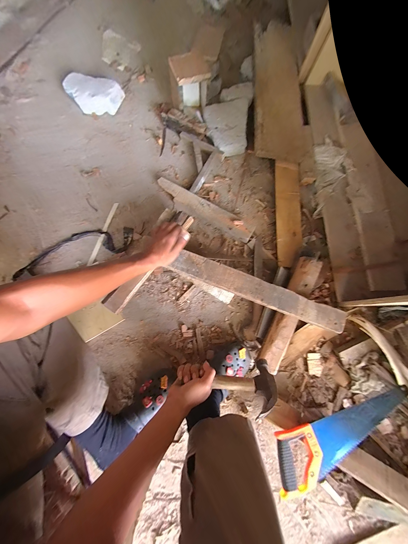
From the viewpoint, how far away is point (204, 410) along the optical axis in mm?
475

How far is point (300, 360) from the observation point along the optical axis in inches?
23.37

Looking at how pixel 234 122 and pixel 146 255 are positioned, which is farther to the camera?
pixel 234 122

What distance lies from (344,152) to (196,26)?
93.9 cm

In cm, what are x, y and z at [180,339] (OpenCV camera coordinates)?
(-7.7, 22.2, 61.1)

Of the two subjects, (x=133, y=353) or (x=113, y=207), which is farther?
(x=113, y=207)

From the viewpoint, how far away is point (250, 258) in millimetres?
670

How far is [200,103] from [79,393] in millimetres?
1065

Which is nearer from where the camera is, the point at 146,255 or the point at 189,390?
the point at 189,390

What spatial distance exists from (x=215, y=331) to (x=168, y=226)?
0.366 meters

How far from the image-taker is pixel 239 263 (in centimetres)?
67.0

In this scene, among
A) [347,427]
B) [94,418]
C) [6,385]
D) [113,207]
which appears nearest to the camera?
[6,385]

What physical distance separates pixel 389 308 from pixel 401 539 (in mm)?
605

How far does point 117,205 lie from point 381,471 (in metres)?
1.095

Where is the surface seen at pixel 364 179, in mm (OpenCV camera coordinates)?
(579, -333, 676)

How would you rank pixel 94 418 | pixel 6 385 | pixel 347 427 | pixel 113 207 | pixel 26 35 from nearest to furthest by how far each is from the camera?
pixel 6 385 → pixel 94 418 → pixel 347 427 → pixel 113 207 → pixel 26 35

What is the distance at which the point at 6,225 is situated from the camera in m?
0.692

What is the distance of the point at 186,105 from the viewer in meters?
0.788

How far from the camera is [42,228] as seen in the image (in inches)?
27.47

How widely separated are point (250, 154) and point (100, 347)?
0.909 m

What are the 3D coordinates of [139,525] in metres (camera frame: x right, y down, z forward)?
(-0.177, 0.692, 0.511)

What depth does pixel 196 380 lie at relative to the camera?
0.404 metres

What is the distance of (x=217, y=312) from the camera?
63.8 centimetres
